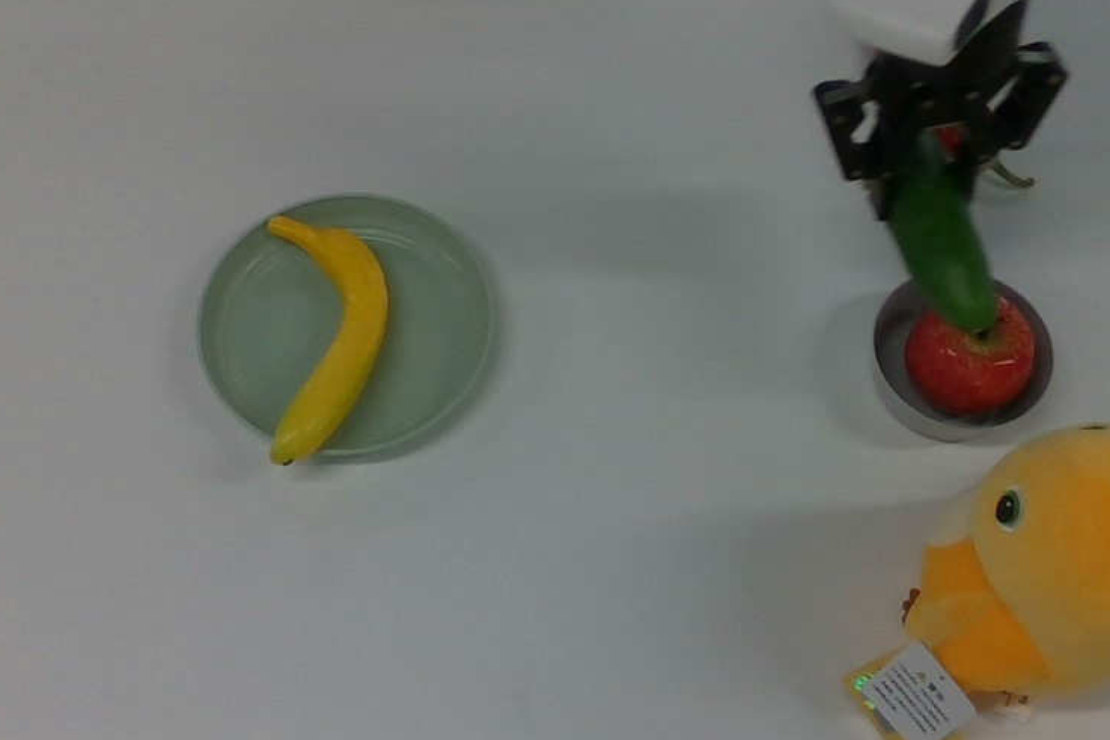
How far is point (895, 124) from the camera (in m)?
0.775
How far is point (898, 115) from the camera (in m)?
0.751
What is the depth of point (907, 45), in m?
0.630
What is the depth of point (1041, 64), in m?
0.746
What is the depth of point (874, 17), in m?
0.630
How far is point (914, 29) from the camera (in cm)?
62.2
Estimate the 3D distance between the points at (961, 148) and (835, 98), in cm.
10.5
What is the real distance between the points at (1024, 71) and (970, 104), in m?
0.039
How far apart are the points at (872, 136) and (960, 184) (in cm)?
6.7
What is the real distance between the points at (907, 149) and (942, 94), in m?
0.037
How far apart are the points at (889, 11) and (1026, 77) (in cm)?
16.4
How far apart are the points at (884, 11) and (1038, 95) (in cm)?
17.2
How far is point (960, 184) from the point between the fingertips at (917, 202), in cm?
2.9
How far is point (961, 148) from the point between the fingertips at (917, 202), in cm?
4.4
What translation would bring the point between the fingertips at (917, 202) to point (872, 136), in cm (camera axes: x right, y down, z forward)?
-3.7, -3.3, -4.1
